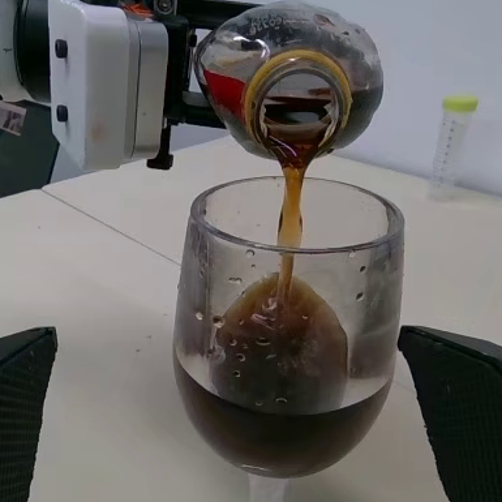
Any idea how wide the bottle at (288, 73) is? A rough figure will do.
Around 46 millimeters.
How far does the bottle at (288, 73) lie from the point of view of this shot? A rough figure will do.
Around 135 millimeters.
